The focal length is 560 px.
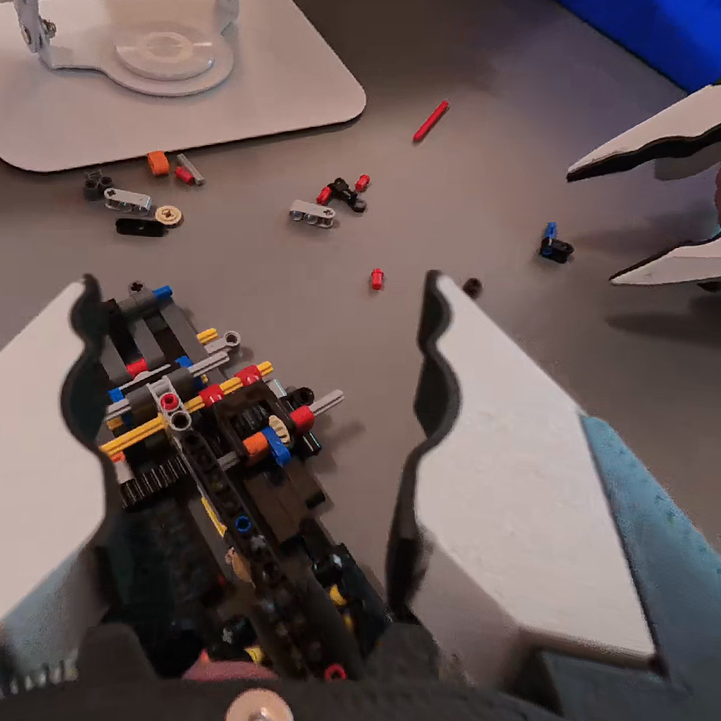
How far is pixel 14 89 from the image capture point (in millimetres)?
287

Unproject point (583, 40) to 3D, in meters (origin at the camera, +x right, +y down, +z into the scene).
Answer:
(0.167, -0.253, 0.468)

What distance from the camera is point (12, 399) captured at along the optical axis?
0.083 meters

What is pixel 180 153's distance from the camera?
0.962ft

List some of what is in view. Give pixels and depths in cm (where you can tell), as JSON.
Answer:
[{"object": "worktop", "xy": [644, 392], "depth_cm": 29.1}, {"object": "Lego chassis", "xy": [216, 456]}]

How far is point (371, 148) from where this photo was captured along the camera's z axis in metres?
0.340

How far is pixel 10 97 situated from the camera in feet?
0.931

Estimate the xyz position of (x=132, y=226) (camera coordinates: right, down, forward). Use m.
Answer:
(-0.114, -0.067, 0.259)

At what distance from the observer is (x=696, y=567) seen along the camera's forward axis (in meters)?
0.076

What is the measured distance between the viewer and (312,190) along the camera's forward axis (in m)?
0.309

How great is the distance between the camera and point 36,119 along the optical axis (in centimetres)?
27.9
